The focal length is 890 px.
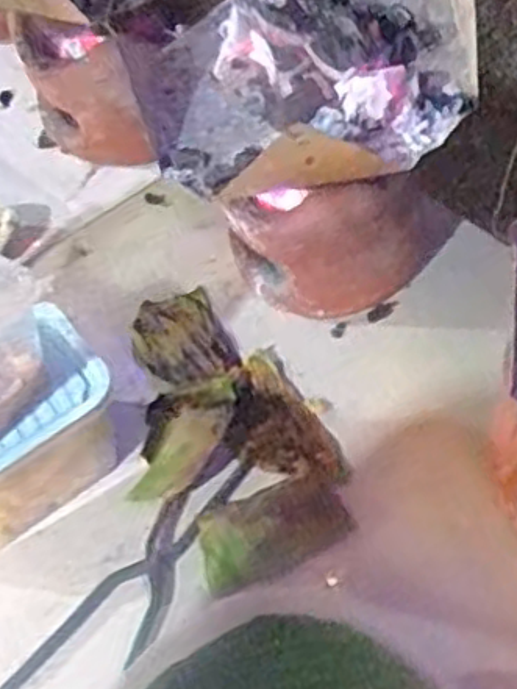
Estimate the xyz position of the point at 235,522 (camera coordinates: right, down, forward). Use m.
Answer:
(-0.015, 0.131, 0.714)

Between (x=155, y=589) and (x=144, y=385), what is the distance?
17.9 cm

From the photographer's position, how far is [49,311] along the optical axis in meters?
0.706

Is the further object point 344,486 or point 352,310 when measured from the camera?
point 352,310

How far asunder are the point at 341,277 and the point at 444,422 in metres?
0.151

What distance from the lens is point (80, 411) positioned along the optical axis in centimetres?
67.0

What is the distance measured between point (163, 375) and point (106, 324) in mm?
81

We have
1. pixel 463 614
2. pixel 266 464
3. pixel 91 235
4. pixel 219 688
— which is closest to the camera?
pixel 219 688

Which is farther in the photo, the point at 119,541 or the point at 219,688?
the point at 119,541

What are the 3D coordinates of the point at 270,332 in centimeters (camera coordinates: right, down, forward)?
(1.3, -1.3, 82.6)

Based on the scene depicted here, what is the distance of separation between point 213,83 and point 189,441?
283 millimetres

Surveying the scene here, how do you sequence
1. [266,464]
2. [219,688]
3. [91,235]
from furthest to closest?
[91,235]
[266,464]
[219,688]

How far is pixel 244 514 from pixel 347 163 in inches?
11.19

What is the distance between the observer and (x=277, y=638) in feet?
1.981

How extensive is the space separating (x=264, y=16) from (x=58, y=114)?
0.335m

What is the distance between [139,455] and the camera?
76.0 cm

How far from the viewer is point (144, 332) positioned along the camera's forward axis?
83.1cm

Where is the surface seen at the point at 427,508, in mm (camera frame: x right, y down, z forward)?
(134, 127, 724)

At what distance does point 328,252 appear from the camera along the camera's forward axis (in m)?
0.751

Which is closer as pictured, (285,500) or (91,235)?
(285,500)

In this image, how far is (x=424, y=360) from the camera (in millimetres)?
800

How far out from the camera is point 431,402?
0.778 metres

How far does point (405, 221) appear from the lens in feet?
2.463
